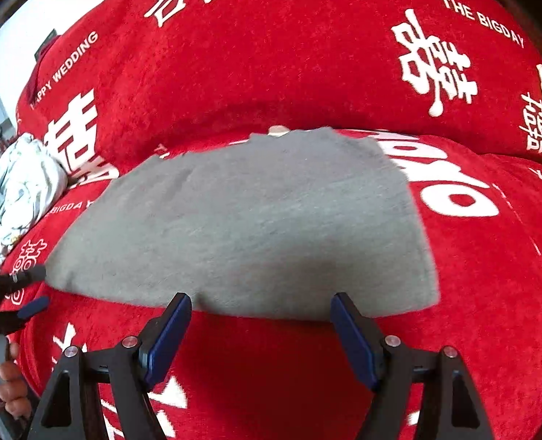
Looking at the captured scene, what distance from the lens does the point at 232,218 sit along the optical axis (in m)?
0.198

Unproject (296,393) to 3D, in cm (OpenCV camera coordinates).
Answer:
(1.5, 9.1, 9.1)

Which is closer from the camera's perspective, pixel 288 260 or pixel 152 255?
pixel 288 260

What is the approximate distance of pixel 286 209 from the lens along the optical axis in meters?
0.185

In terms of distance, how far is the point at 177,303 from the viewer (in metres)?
0.097

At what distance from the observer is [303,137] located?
29.5 centimetres

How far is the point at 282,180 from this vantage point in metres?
0.228

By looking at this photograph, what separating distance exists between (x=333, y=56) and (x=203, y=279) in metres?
0.345

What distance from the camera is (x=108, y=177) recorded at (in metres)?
0.493

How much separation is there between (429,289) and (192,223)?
203mm

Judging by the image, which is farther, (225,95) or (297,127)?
(297,127)

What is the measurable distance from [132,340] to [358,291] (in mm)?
124

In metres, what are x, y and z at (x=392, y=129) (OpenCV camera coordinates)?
(0.219, -0.167, 0.338)

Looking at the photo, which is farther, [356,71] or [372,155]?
[356,71]

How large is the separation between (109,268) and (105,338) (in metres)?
0.076

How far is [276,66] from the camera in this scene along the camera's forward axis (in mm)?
286

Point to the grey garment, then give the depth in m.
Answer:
(244, 223), 0.187 m

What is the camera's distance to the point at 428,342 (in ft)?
0.313
